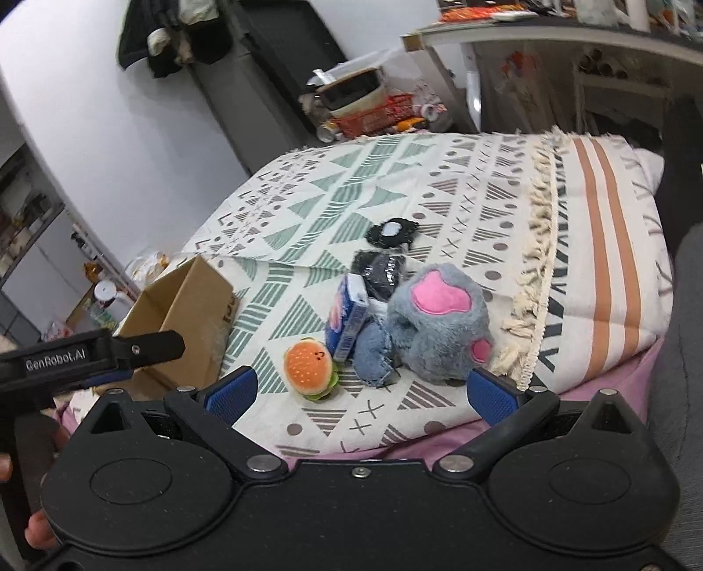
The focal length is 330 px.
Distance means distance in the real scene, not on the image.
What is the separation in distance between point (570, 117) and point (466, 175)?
0.545m

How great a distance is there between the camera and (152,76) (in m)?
1.120

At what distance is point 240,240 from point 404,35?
0.510 metres

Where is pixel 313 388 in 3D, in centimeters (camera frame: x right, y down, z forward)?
(-4.3, 9.0, 28.7)

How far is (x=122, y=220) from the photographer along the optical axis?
3.988 ft

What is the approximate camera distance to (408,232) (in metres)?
0.409

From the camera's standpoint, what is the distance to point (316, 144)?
93.1 cm

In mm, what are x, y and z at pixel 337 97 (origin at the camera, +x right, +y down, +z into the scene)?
(-56, -447, 671)

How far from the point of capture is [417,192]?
1.538 ft

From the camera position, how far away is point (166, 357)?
0.161m

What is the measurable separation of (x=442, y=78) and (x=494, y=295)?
0.530m

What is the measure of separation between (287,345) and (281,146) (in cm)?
141.9

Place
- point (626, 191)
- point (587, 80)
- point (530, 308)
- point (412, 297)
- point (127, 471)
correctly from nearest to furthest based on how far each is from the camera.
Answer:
point (127, 471), point (412, 297), point (530, 308), point (626, 191), point (587, 80)

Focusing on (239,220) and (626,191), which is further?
(239,220)

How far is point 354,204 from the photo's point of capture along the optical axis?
1.674 ft

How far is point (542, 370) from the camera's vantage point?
229 millimetres

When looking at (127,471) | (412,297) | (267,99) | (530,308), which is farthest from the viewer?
(267,99)

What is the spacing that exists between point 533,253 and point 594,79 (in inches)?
24.85

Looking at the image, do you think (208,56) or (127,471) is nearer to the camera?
(127,471)

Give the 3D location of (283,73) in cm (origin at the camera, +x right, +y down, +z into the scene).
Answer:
(-21.3, -59.2, 74.1)

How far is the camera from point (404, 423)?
24.9cm

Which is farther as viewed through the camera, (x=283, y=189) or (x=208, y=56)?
(x=208, y=56)

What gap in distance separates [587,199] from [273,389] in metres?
0.447
